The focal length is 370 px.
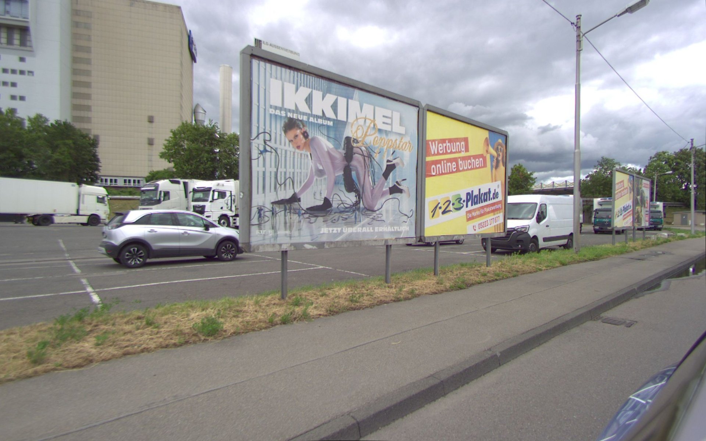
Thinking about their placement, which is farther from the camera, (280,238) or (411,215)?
(411,215)

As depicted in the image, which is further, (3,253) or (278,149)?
(3,253)

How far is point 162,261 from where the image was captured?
11.4m

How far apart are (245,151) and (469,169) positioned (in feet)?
18.5

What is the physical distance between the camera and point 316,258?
41.2 feet

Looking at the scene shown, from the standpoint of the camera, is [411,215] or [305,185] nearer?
[305,185]

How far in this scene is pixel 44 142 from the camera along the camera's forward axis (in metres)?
56.2

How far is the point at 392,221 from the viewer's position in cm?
696

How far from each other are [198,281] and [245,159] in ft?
13.0

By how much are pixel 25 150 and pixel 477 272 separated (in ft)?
235

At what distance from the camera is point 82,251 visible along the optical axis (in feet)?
47.8

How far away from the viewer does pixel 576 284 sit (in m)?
7.55

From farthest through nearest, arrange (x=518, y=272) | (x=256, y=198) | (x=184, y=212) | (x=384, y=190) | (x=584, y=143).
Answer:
(x=584, y=143) > (x=184, y=212) > (x=518, y=272) > (x=384, y=190) > (x=256, y=198)

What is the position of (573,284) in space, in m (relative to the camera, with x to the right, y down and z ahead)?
(4.69, 1.37, 7.59)

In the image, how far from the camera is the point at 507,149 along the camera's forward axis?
990 centimetres

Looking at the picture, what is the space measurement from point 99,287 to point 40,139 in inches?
2919

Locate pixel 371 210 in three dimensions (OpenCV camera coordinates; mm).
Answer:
(418, -103, 6583)

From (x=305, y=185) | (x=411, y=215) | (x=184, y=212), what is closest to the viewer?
(x=305, y=185)

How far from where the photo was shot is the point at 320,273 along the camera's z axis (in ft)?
29.6

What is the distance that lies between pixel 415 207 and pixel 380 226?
1.05 meters

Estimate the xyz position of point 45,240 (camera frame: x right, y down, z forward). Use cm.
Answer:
(-1488, 112, 1791)

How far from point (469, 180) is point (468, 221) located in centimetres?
95

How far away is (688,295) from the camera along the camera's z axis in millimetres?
7400
